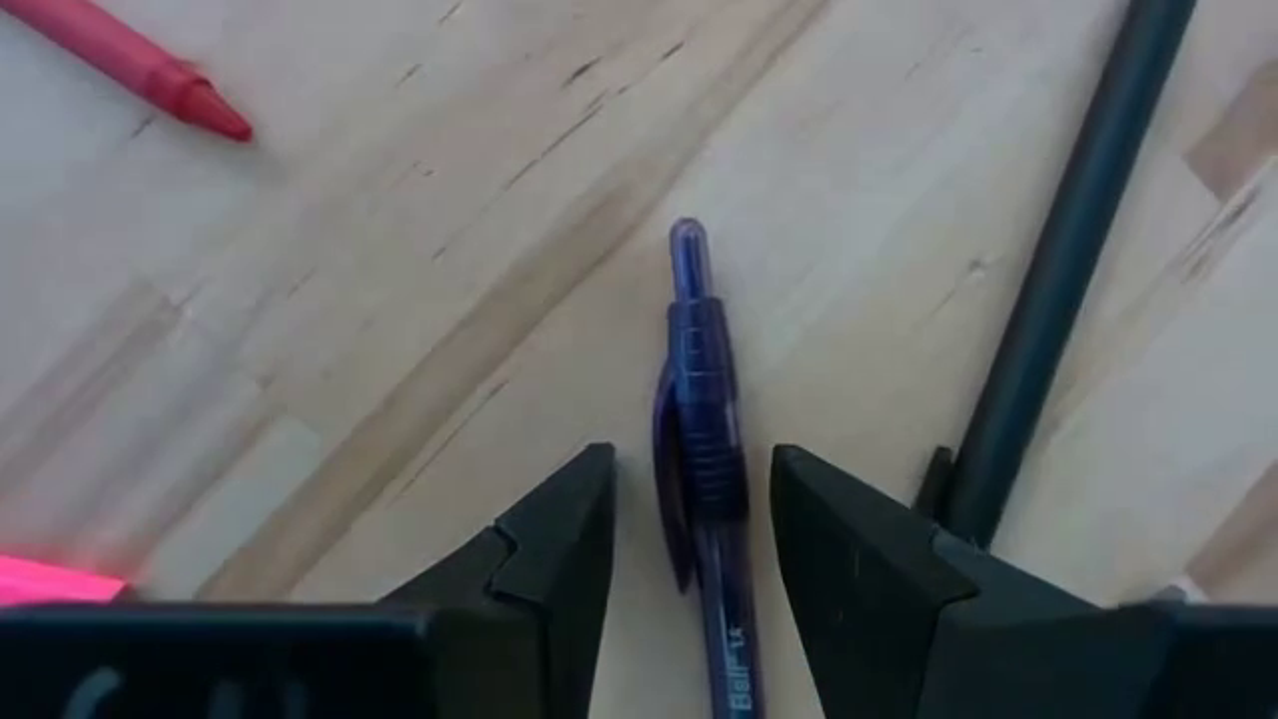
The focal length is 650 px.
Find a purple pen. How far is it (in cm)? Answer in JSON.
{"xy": [703, 464], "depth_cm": 10.4}
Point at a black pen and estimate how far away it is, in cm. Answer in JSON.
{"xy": [1057, 260], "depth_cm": 11.5}
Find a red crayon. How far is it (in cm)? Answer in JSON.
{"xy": [138, 72], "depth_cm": 9.6}
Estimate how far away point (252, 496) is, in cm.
10.3
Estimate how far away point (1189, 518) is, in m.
0.12
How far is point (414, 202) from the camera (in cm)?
10.5
